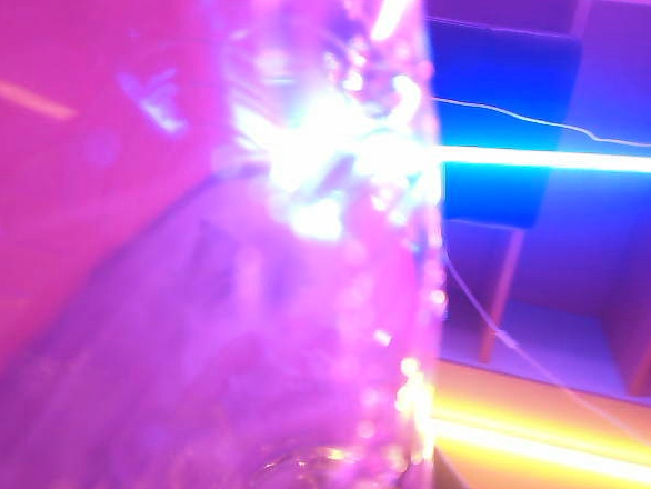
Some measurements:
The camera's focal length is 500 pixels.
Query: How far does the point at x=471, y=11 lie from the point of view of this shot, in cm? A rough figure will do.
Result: Estimated at 135 centimeters.
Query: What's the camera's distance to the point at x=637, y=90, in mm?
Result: Depth: 1440 millimeters.
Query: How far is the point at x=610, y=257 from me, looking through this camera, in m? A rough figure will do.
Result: I'd estimate 1.80 meters.
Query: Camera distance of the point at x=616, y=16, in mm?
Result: It's about 1356 millimeters away.
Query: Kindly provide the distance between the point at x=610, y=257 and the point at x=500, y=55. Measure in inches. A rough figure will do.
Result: Approximately 40 inches.
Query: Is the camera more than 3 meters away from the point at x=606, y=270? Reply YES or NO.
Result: NO
